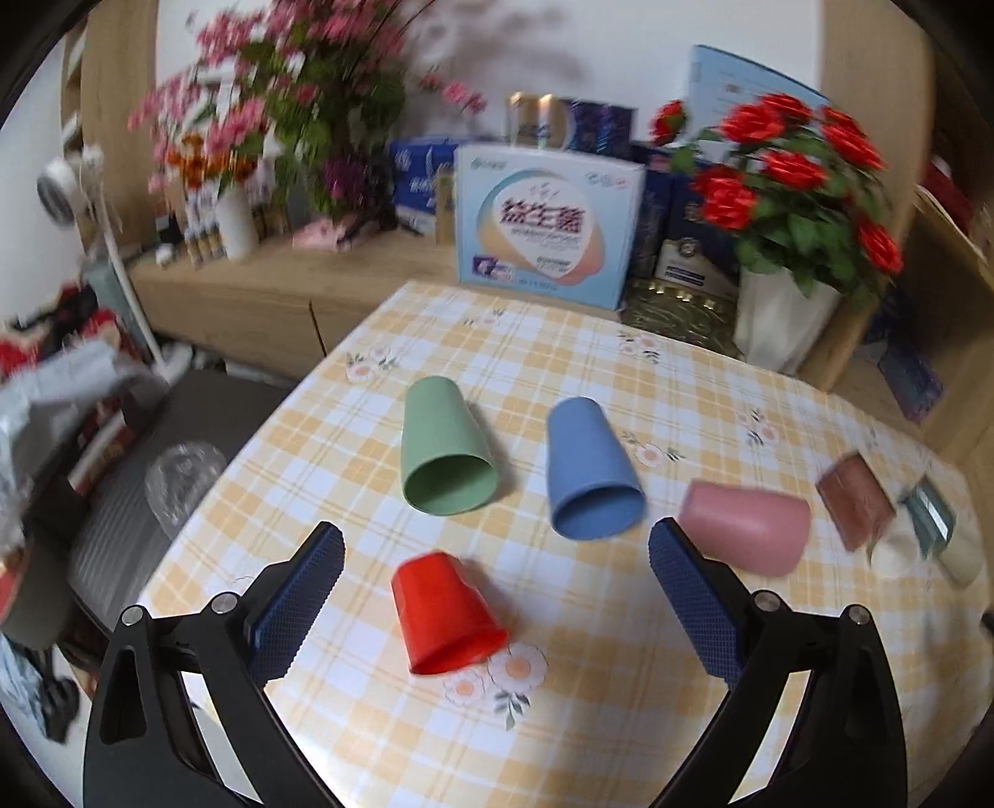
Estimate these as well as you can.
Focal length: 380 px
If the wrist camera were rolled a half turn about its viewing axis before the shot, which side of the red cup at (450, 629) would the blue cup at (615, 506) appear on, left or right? Left.
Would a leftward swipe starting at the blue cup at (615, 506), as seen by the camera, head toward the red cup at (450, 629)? Yes.
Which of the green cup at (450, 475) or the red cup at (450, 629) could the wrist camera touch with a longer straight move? The green cup.
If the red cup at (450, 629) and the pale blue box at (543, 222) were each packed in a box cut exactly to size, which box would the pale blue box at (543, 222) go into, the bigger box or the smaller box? The bigger box.
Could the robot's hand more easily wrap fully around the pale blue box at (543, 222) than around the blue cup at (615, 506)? No.
